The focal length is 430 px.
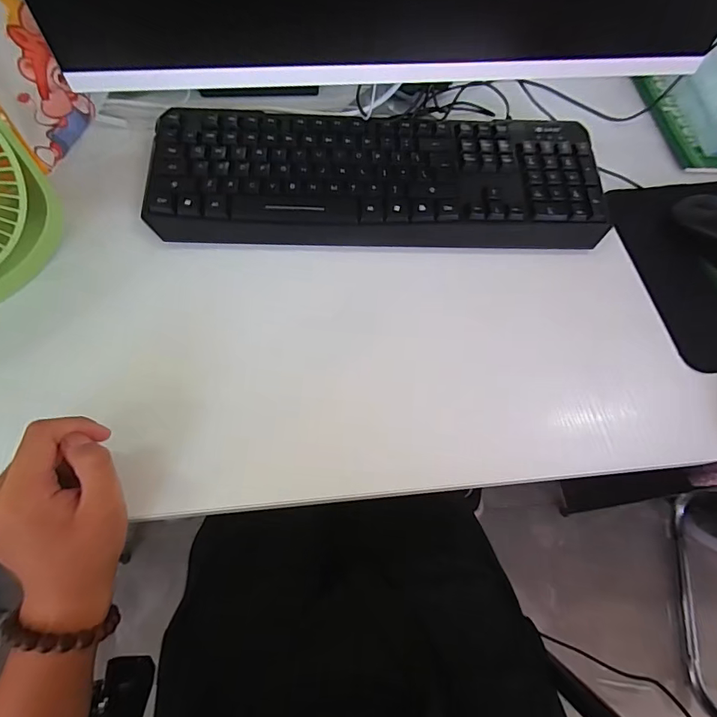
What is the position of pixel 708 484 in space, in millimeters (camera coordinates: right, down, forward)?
(290, 104, 356)

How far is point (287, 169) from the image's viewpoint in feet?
1.330

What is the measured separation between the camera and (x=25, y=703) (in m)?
0.262

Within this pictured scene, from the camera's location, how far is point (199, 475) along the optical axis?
0.331 metres

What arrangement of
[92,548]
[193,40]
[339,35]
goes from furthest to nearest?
[339,35]
[193,40]
[92,548]

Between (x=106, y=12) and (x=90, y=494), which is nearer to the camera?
(x=90, y=494)

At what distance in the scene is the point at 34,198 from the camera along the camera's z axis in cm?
34.7

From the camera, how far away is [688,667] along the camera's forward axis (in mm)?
907

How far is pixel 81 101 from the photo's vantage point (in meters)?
0.407

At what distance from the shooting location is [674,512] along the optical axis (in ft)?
3.302

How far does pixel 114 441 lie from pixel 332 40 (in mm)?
819

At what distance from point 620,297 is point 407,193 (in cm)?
22.4

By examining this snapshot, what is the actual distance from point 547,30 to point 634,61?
408 millimetres

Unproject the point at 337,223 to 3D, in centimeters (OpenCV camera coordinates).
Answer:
(-1.9, -12.4, 39.4)

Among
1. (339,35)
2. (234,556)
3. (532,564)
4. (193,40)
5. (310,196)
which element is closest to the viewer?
(310,196)

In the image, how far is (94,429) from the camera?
284mm

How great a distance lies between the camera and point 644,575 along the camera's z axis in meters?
0.969

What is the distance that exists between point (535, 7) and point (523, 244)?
0.577 metres

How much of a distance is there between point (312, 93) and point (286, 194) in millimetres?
188

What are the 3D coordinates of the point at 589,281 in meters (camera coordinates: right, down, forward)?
(0.223, -0.074, 0.416)

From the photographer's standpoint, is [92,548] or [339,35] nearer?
[92,548]

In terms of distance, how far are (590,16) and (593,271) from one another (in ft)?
1.788

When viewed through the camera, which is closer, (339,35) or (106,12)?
(106,12)
